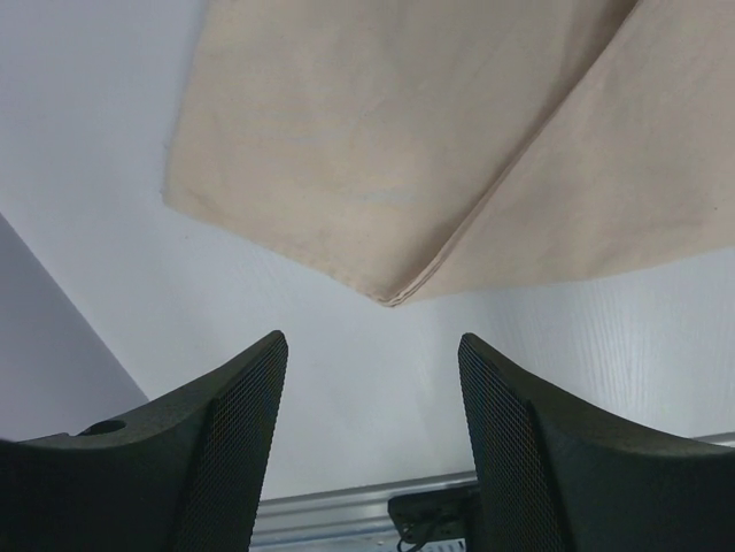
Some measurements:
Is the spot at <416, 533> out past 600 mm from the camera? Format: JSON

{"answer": false}

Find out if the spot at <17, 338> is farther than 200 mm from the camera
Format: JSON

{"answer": true}

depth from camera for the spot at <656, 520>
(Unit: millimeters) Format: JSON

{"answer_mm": 50}

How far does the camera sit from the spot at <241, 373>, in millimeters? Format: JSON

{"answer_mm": 104}

